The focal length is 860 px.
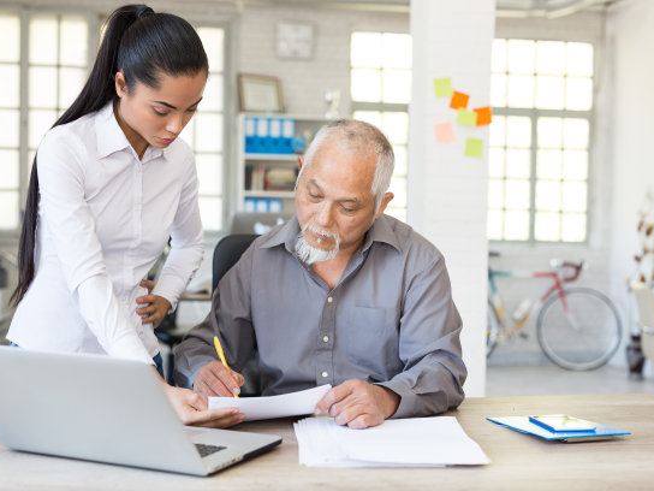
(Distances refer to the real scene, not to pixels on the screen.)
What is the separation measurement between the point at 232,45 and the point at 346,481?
6333 millimetres

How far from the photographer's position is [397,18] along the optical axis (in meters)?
7.36

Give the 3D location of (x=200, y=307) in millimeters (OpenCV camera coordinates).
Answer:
(-1055, 515, 7105)

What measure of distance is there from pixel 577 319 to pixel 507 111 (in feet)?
6.30

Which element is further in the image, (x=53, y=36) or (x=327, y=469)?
(x=53, y=36)

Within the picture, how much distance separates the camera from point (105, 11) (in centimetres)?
705

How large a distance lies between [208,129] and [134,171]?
18.0 ft

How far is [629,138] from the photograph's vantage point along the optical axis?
7248 mm

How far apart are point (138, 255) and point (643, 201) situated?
5.92 metres

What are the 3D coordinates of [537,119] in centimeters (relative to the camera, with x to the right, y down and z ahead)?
(187, -111, 760)

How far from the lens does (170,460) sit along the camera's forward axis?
119 cm

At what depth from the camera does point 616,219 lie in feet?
24.6

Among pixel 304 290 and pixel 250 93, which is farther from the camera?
pixel 250 93

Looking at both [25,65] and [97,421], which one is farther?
[25,65]

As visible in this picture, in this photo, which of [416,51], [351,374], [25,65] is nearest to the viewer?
[351,374]

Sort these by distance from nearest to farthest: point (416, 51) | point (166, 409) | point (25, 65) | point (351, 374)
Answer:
point (166, 409) < point (351, 374) < point (416, 51) < point (25, 65)

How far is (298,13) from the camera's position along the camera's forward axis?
7155 millimetres

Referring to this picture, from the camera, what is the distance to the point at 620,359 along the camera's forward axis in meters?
7.45

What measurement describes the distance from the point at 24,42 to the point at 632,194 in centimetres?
517

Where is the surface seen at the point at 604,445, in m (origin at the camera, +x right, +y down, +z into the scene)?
(0.47, 0.34, 1.44)

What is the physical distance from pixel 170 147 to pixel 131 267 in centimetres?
29

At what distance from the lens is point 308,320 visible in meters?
1.94

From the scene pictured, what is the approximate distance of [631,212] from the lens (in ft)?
23.6
